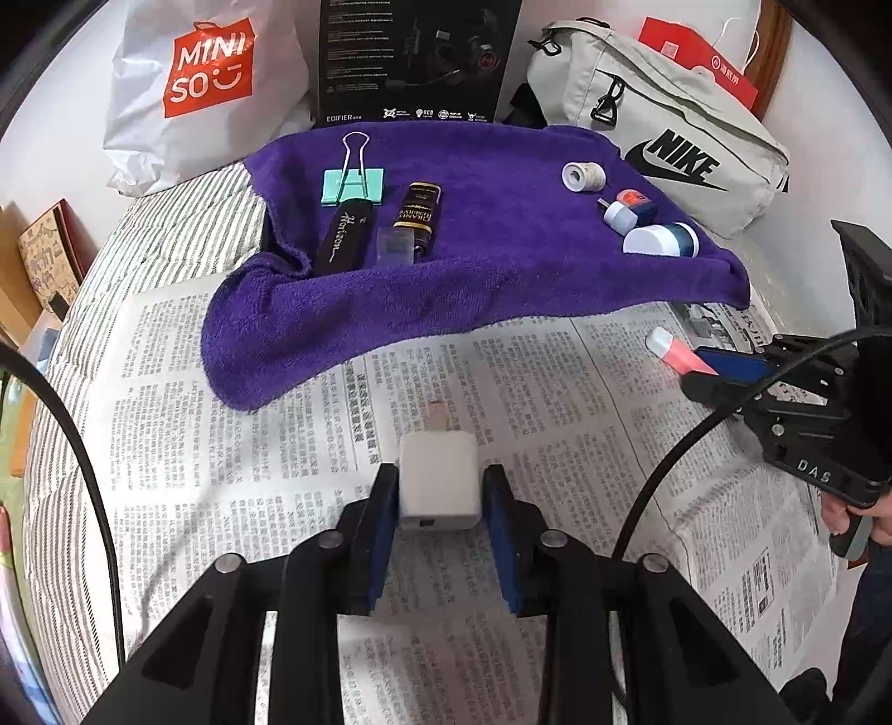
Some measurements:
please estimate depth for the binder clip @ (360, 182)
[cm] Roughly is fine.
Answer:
20 cm
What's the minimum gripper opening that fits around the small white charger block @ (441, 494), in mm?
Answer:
26 mm
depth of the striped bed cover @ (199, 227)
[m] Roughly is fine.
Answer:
0.20 m
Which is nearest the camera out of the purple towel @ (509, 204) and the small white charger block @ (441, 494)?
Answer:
the small white charger block
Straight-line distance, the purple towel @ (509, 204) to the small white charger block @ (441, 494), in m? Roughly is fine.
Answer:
0.22 m
